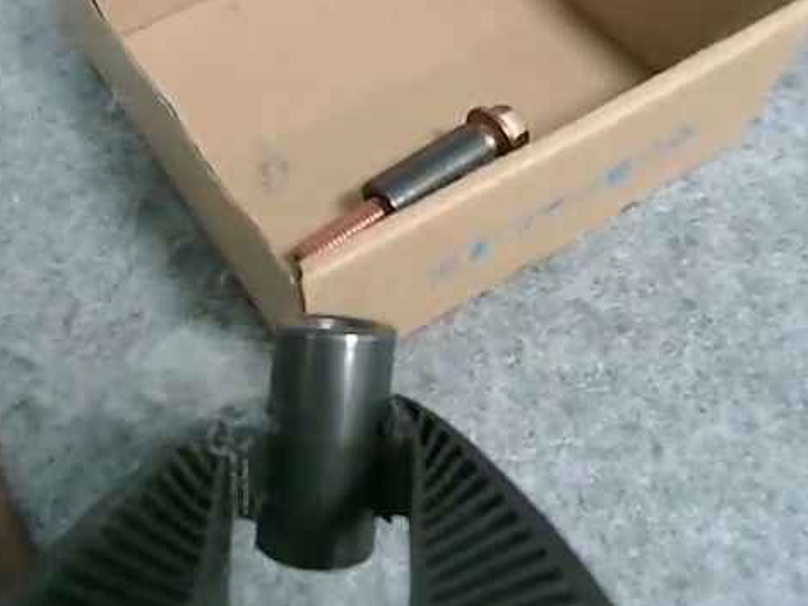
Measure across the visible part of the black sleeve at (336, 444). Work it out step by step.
Actual size ≈ 2.0 cm
Edge pixels: (265, 434), (385, 451)
Size in the image = √((385 − 265)² + (451 − 434)²) = 121 px
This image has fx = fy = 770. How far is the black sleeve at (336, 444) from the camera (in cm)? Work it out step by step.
Distance = focal length × actual size ÷ size in the image = 770 × 2.0 ÷ 121 = 12.7 cm
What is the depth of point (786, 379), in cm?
19.2
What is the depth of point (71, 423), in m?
0.185
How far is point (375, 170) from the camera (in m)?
0.228
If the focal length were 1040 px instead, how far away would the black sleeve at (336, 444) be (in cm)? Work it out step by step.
Distance = focal length × actual size ÷ size in the image = 1040 × 2.0 ÷ 121 = 17.2 cm
